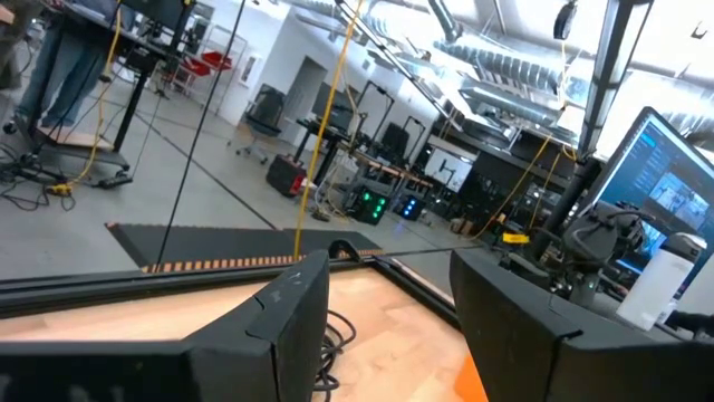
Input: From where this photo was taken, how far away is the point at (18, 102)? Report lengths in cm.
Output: 244.6 cm
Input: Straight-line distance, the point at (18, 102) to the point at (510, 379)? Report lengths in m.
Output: 3.431 m
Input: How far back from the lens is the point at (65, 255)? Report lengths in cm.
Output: 166.5 cm
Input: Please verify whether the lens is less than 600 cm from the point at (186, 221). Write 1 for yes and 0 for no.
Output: 1
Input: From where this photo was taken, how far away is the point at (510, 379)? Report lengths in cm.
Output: 7.5 cm
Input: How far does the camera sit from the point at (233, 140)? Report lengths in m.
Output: 5.184 m
